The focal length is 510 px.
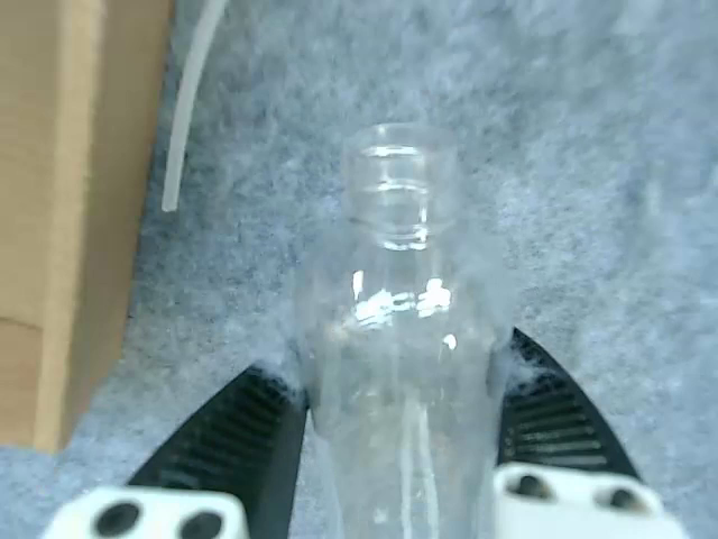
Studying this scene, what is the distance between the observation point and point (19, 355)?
0.461 ft

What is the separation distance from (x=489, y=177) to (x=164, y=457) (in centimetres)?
9.5

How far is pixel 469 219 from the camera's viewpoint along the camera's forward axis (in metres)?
0.127

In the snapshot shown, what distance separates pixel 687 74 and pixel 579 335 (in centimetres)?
7.3

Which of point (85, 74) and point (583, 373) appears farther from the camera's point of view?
point (583, 373)

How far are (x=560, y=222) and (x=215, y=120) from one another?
0.297ft

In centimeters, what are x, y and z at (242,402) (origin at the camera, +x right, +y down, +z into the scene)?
(-2.4, 2.7, 10.4)

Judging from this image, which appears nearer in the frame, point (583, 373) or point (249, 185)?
point (249, 185)

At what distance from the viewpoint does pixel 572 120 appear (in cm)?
11.9

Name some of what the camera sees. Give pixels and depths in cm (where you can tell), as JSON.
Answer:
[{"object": "clear bottle", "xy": [393, 338]}, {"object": "cardboard box", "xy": [56, 225], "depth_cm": 9.1}]

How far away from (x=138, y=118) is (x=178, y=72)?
1.8cm

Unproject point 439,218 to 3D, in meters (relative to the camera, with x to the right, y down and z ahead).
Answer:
(0.020, -0.013, 0.123)

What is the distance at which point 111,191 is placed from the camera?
0.102m

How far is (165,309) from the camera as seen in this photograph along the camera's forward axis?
0.150 m

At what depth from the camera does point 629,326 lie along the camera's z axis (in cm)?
14.8

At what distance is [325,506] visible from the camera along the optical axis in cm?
19.1

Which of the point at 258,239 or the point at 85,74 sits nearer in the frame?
the point at 85,74

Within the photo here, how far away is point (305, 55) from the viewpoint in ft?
0.371
